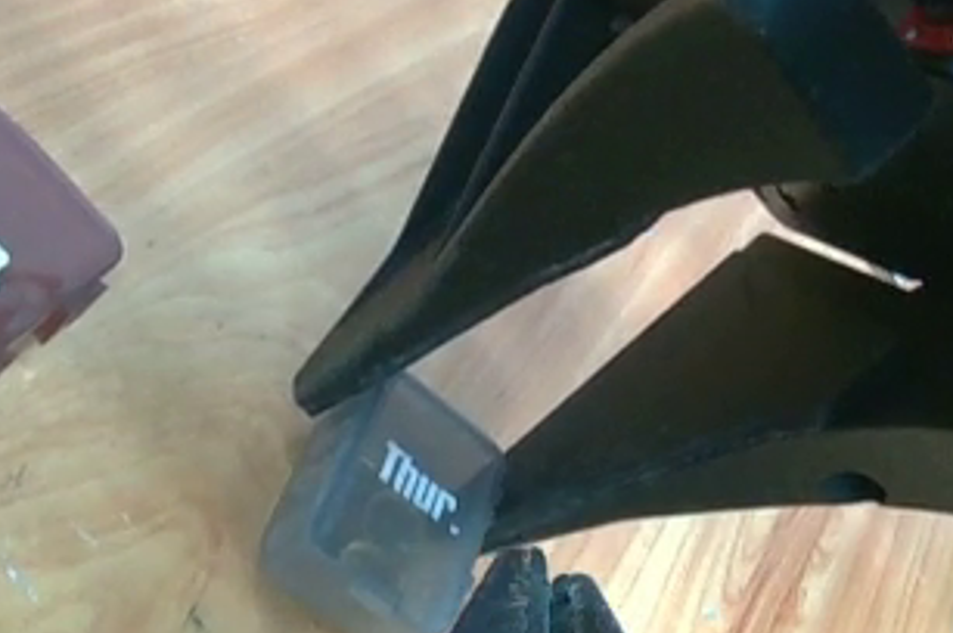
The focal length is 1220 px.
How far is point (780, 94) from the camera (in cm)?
10.7
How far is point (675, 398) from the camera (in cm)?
18.4
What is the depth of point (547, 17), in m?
0.185
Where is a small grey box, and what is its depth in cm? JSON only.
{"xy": [380, 525], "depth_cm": 18.0}
